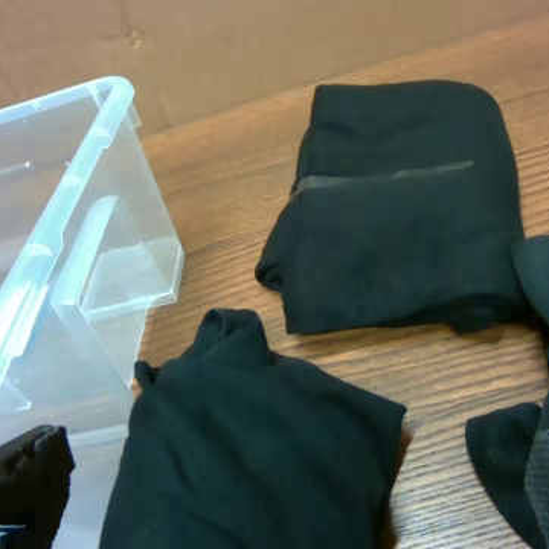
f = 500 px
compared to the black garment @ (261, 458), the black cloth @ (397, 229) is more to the right in this shot.
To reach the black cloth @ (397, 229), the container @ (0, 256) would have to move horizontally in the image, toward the right.
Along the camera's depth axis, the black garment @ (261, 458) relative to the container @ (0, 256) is closer.
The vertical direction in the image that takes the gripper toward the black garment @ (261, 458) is down.
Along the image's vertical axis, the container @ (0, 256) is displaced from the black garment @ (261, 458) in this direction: up.
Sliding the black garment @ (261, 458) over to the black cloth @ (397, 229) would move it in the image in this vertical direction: up.
